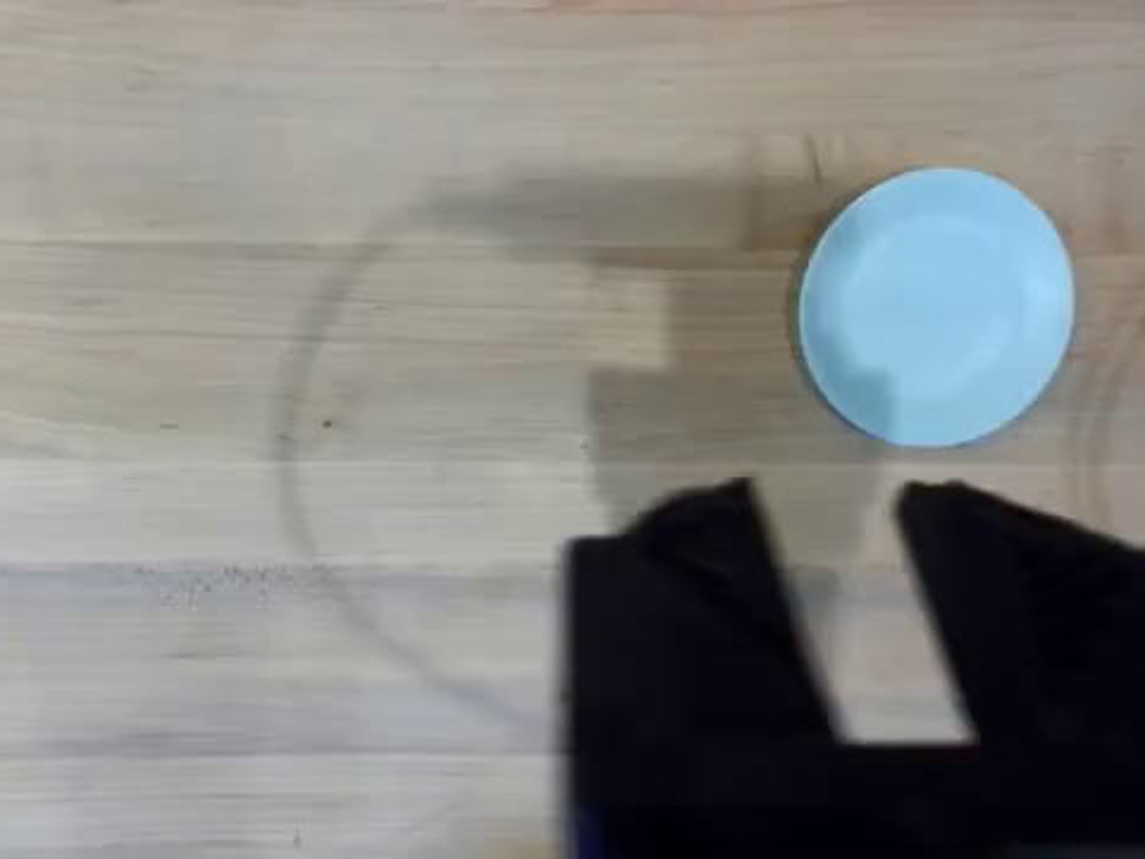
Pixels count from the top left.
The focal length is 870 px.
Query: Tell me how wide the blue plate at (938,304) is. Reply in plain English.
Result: The real-world width of the blue plate at (938,304) is close to 4.6 in.
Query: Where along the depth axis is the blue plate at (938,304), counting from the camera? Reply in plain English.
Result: In this image, the depth of the blue plate at (938,304) is roughly 14.3 in.
